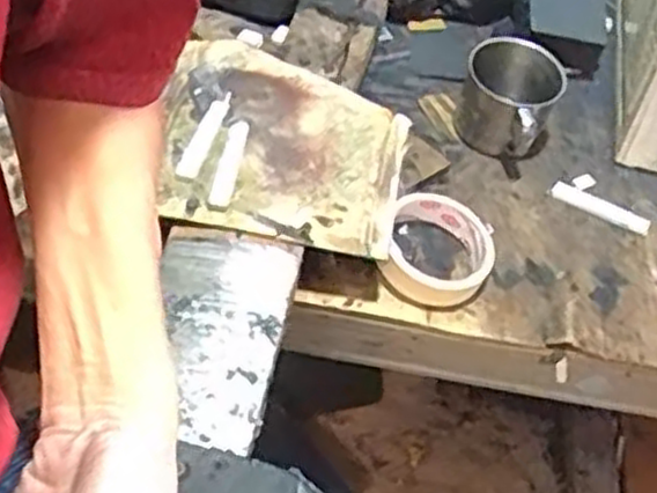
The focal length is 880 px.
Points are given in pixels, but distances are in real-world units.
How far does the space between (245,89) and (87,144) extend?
301 mm

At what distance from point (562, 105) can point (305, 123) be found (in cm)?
25.5

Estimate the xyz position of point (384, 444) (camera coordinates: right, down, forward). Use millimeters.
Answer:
(93, 328, 1484)

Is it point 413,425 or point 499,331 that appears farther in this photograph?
point 413,425

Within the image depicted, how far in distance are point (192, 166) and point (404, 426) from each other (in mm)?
946

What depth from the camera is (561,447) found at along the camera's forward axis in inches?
56.54

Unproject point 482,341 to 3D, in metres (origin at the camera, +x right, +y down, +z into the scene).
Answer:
(0.116, 0.071, 0.666)

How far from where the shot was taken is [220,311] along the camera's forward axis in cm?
58.7

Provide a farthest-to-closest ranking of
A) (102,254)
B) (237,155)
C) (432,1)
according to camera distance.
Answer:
(432,1), (237,155), (102,254)

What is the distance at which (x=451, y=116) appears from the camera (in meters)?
0.798

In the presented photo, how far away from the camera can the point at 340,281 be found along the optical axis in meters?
0.678

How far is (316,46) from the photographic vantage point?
0.790 m

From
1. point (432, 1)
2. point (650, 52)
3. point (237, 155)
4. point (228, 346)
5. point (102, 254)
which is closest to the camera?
point (102, 254)

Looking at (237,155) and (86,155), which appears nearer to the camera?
(86,155)

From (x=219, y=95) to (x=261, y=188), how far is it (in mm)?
102

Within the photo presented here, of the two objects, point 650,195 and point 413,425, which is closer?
point 650,195

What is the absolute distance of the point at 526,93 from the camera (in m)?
0.774

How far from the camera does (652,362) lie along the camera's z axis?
65.9 cm

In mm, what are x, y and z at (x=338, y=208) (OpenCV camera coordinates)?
(7, -28, 646)

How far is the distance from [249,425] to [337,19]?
41.5 centimetres

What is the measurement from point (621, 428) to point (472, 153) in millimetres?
898

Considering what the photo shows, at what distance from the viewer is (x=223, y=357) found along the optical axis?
1.866 ft

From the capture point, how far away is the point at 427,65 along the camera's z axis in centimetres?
86.0
